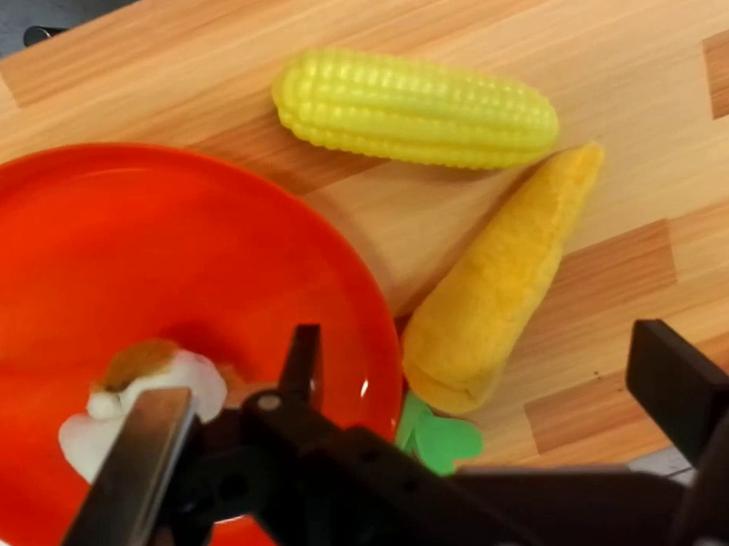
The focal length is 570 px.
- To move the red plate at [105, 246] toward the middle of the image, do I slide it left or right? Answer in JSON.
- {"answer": "right"}
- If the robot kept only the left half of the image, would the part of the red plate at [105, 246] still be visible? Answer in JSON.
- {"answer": "yes"}
